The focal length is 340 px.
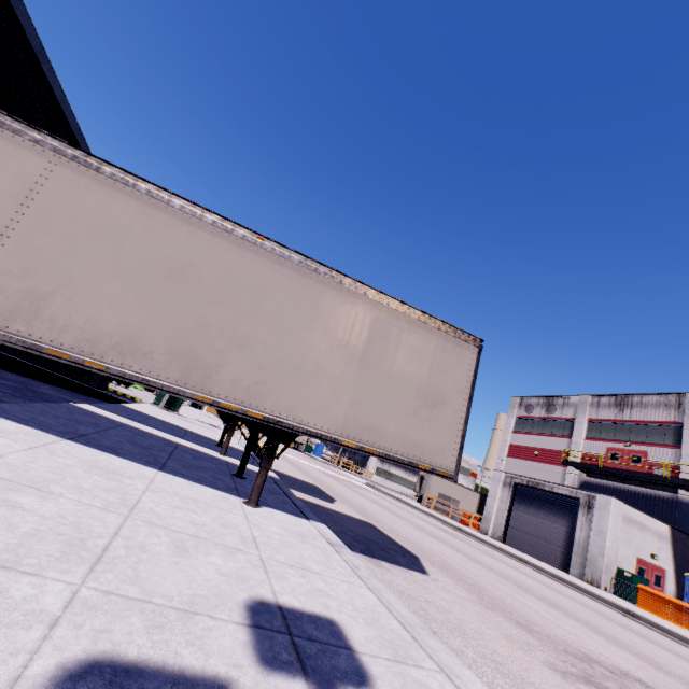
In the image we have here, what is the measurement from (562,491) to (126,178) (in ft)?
90.6

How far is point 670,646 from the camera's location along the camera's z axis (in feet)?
34.1

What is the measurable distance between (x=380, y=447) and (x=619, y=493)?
102 ft

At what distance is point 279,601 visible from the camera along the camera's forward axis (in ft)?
8.48

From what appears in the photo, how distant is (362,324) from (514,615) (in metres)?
6.03

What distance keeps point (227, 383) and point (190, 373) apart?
54 centimetres

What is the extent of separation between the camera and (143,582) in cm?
211

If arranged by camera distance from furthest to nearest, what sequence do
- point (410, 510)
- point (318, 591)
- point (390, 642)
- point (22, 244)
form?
point (410, 510), point (22, 244), point (318, 591), point (390, 642)

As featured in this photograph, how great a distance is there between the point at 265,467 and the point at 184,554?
261 cm

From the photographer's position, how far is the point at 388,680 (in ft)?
7.01

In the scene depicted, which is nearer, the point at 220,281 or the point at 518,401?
the point at 220,281

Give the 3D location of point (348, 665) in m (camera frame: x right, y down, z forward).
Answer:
(0.02, 1.98, 2.12)

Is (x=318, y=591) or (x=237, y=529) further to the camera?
(x=237, y=529)

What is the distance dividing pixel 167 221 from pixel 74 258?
4.32ft

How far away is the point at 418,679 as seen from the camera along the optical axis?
7.51ft

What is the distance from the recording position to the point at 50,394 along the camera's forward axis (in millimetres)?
12703

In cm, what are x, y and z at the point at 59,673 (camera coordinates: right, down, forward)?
(-108, 125, 131)

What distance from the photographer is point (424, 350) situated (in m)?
6.55

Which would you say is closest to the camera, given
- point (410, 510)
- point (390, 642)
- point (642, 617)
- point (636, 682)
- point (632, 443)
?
point (390, 642)

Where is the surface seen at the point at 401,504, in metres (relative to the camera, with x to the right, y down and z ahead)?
(4.40, 12.45, 26.83)

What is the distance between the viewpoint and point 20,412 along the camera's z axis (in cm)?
509

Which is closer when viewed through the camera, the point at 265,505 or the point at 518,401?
the point at 265,505

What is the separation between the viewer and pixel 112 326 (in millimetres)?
4711
